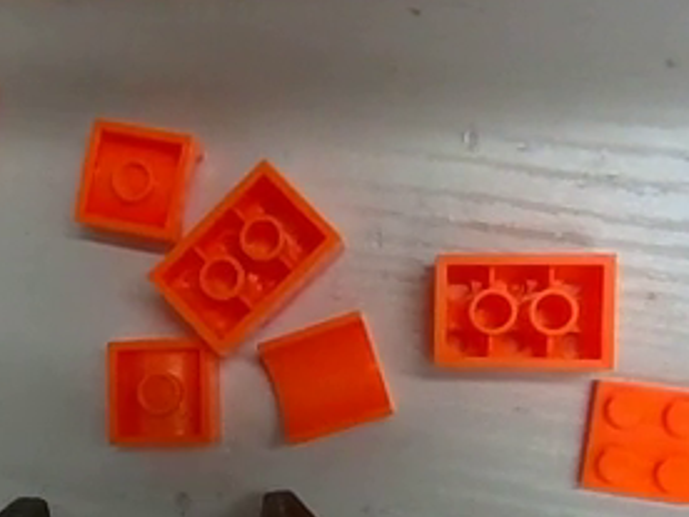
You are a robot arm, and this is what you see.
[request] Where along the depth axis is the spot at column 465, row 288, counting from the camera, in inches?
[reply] around 5.8 inches
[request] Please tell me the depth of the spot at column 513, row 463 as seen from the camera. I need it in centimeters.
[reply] around 14.9 centimeters
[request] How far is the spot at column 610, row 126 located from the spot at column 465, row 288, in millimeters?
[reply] around 32 millimeters
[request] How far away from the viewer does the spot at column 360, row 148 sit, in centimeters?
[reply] around 15.5 centimeters
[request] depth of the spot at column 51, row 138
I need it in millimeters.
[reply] around 157 millimeters
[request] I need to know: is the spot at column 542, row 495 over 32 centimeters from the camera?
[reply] no
